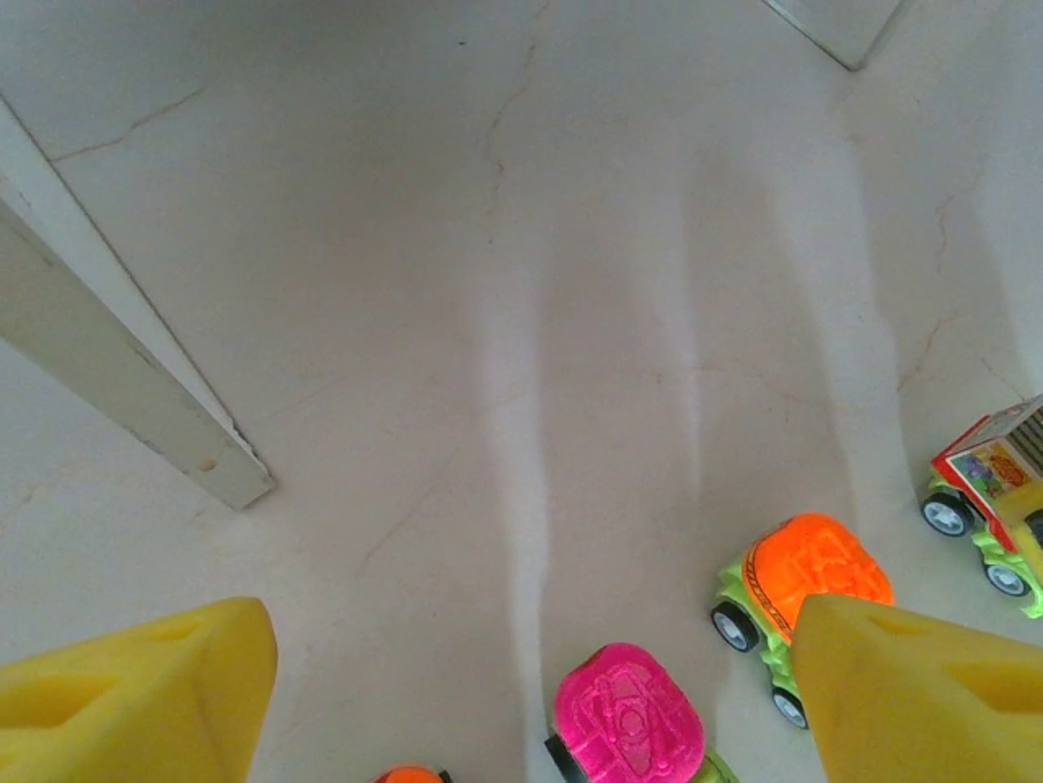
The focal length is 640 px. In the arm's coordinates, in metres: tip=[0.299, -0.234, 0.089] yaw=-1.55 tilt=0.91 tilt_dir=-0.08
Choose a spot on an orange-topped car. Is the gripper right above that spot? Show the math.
Orange-topped car: pixel (815, 578)
Where the gripper would land: (495, 658)
Offset right in the picture ≈ 0.066 m
Offset up in the picture ≈ 0.015 m
Picture right, in the arm's axes = (cos(yaw), sin(yaw)) = (cos(-1.55), sin(-1.55)) = (0.021, -1.000)
Picture up, in the arm's axes = (-sin(yaw), cos(yaw)) = (1.000, 0.021)
Move = offset right × picture right + offset up × picture up = 0.066 × (0.021, -1.000) + 0.015 × (1.000, 0.021) = (0.016, -0.066) m
Goal = tip + move = (0.299, -0.234) + (0.016, -0.066) = (0.315, -0.300) m
Distance to move = √(0.016² + (-0.066)²) = 0.068 m
Lined up (within 0.02 m)? 0.068 ≥ 0.02, so no
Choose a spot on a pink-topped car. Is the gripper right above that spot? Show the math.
Pink-topped car: pixel (628, 718)
Where the gripper would land: (495, 658)
Offset right in the picture ≈ 0.024 m
Offset up in the picture ≈ -0.012 m
Picture right, in the arm's axes = (cos(yaw), sin(yaw)) = (cos(-1.55), sin(-1.55)) = (0.021, -1.000)
Picture up, in the arm's axes = (-sin(yaw), cos(yaw)) = (1.000, 0.021)
Move = offset right × picture right + offset up × picture up = 0.024 × (0.021, -1.000) + (-0.012) × (1.000, 0.021) = (-0.011, -0.024) m
Goal = tip + move = (0.299, -0.234) + (-0.011, -0.024) = (0.288, -0.258) m
Distance to move = √((-0.011)² + (-0.024)²) = 0.026 m
Lined up (within 0.02 m)? 0.026 ≥ 0.02, so no
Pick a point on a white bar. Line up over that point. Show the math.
White bar: pixel (114, 361)
Where the gripper would land: (495, 658)
Offset right in the picture ≈ -0.064 m
Offset up in the picture ≈ 0.037 m
Picture right, in the arm's axes = (cos(yaw), sin(yaw)) = (cos(-1.55), sin(-1.55)) = (0.021, -1.000)
Picture up, in the arm's axes = (-sin(yaw), cos(yaw)) = (1.000, 0.021)
Move = offset right × picture right + offset up × picture up = -0.064 × (0.021, -1.000) + 0.037 × (1.000, 0.021) = (0.036, 0.065) m
Goal = tip + move = (0.299, -0.234) + (0.036, 0.065) = (0.335, -0.169) m
Distance to move = √(0.036² + 0.065²) = 0.074 m
Lined up before the move (within 0.02 m)? 0.074 ≥ 0.02, so no
